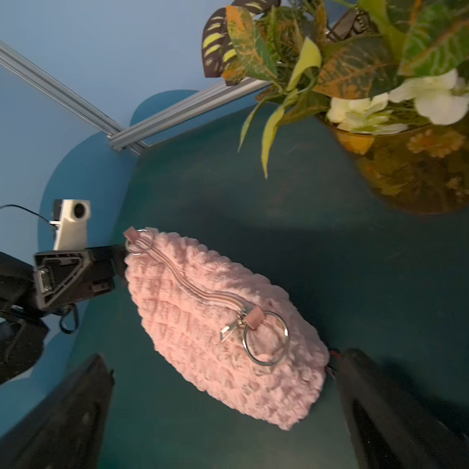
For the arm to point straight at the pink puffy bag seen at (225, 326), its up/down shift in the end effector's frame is 4.8 inches down.
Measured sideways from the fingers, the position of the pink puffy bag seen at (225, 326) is 0.3 inches to the right.
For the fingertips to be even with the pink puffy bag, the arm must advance 5.4 inches.
